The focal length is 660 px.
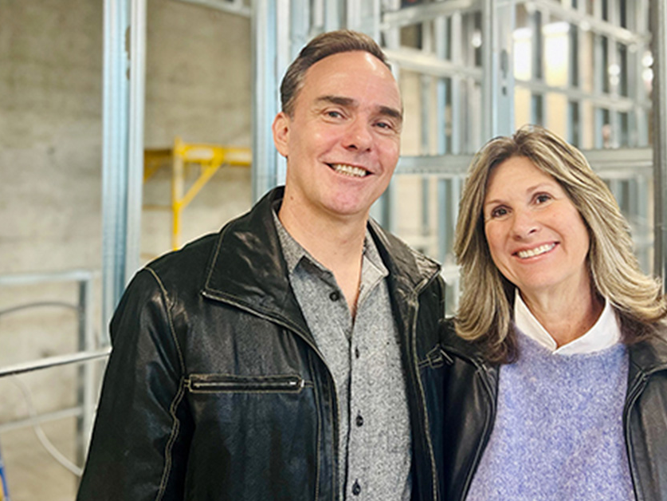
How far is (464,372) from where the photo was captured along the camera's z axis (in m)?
1.50

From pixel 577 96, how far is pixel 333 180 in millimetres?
3897

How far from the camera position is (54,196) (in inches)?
222

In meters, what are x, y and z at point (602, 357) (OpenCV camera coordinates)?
(0.56, 0.22, 1.37)

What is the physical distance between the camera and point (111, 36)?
2092 mm

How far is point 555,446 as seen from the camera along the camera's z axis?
133 cm

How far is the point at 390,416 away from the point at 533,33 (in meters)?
4.60

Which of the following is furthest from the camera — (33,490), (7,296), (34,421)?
(7,296)

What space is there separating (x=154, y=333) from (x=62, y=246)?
4.85 meters

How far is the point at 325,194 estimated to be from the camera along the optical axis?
1.42 m

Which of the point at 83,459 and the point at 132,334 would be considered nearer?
the point at 132,334

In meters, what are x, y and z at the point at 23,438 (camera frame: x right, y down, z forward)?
(-2.58, 1.56, 5.54)

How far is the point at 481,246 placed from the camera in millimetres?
1573

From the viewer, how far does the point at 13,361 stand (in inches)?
215

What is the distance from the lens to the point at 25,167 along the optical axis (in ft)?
17.9

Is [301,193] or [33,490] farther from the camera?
[33,490]

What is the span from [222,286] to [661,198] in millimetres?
1179

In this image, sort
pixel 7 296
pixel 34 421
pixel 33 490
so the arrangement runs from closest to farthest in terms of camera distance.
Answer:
pixel 34 421, pixel 33 490, pixel 7 296

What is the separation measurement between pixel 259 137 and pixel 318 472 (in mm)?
1323

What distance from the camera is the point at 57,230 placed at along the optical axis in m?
5.68

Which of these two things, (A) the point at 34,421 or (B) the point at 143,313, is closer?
(B) the point at 143,313

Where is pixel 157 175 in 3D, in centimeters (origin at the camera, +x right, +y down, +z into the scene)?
(-171, -72, 643)

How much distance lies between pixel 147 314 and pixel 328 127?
1.82ft
